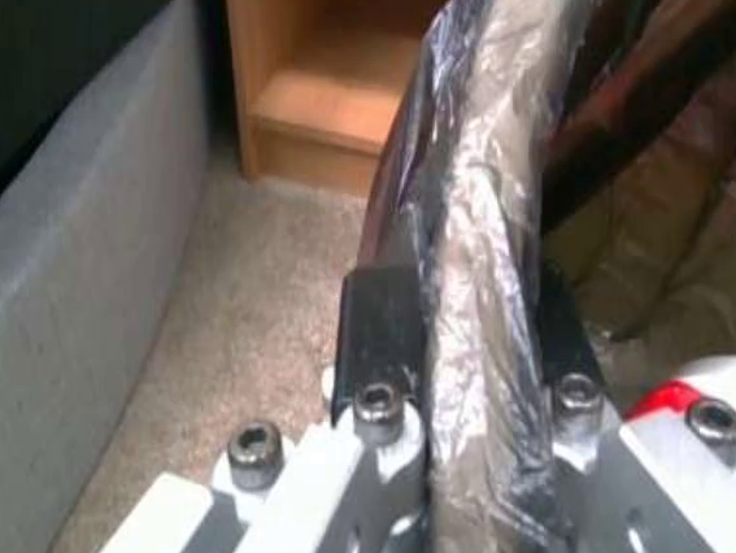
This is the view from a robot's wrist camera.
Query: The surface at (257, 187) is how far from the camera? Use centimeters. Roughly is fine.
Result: The camera is 73 centimeters from the surface at (257, 187).
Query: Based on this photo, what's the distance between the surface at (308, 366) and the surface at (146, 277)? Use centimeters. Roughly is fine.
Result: Looks like 16 centimeters.
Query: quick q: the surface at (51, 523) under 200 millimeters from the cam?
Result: no
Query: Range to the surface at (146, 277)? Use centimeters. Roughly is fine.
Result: 57 centimeters, roughly.
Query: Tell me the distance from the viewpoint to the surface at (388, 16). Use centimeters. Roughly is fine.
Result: The surface at (388, 16) sits about 83 centimeters away.
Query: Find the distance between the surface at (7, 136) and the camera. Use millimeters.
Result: About 434 millimeters.
